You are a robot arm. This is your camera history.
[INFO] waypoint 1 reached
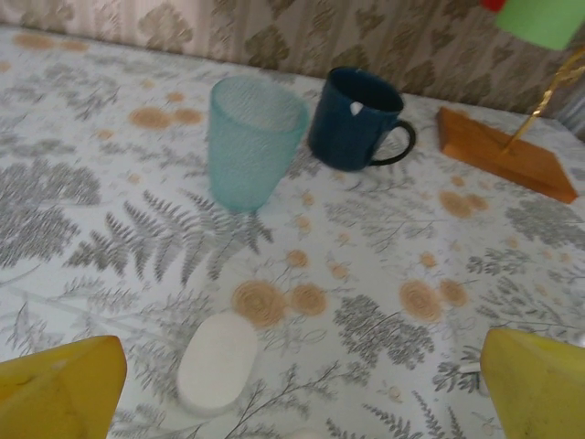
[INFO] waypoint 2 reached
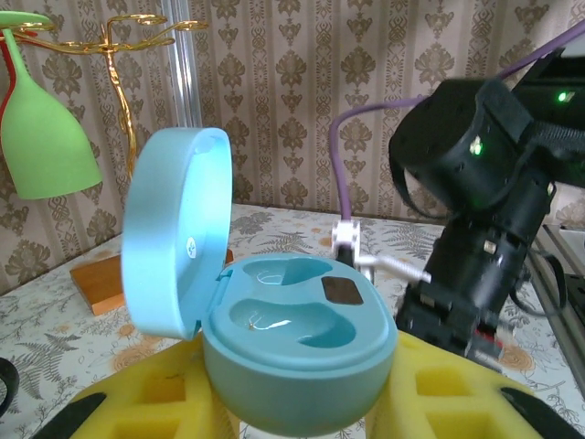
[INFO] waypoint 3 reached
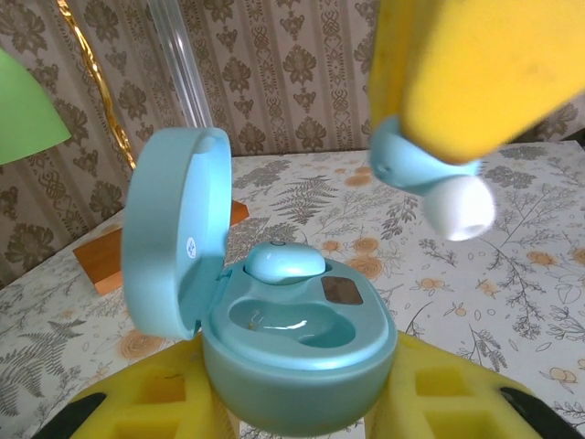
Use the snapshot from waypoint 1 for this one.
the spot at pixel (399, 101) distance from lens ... 39.1 cm
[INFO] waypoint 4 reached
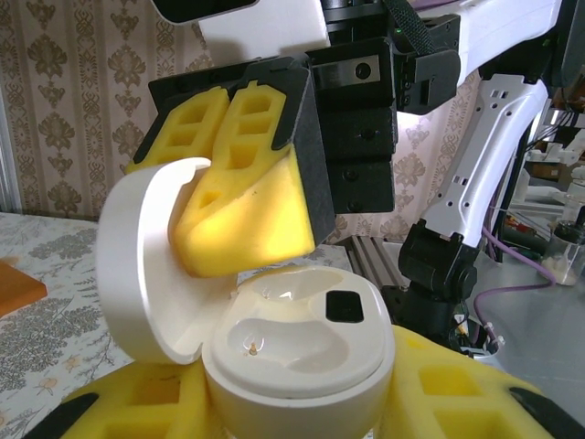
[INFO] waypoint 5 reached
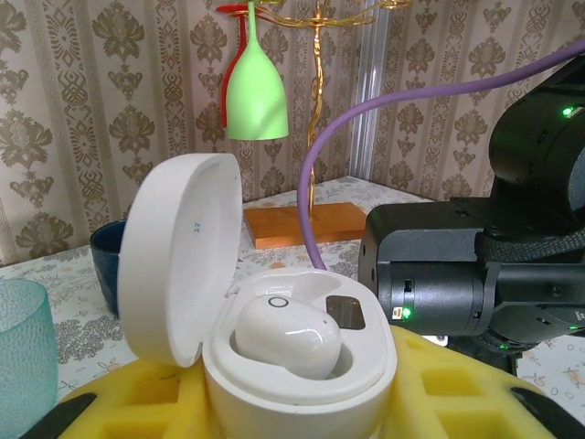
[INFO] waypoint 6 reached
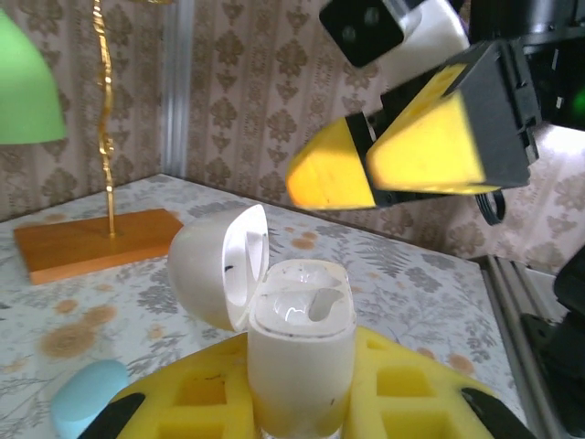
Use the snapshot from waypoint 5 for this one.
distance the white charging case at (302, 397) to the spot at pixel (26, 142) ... 54.6 cm
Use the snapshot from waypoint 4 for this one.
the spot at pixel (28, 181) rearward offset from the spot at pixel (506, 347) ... 24.3 cm
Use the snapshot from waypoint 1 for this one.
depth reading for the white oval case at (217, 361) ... 20.8 cm
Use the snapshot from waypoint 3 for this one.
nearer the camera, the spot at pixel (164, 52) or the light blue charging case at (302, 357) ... the light blue charging case at (302, 357)
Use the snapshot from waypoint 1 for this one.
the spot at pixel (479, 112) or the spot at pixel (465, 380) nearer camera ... the spot at pixel (465, 380)
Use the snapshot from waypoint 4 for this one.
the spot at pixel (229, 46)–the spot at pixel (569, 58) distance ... 39.7 cm
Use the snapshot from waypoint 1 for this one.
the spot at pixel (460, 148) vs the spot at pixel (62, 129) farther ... the spot at pixel (460, 148)
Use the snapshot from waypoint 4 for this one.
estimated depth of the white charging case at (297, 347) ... 6.8 cm
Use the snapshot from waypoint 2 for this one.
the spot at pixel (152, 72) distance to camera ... 74.8 cm
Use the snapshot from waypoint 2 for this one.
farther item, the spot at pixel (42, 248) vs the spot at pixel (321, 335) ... the spot at pixel (42, 248)
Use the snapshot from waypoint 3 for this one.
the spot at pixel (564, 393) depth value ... 21.7 cm
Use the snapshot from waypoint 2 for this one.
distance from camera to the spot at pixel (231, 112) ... 82.5 cm
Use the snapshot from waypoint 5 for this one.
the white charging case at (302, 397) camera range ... 5.7 cm
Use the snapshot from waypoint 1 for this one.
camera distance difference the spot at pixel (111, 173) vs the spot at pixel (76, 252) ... 6.0 cm
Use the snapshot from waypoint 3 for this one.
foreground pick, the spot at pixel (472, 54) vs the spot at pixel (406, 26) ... the spot at pixel (472, 54)
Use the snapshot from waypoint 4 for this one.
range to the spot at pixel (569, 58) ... 36.8 cm
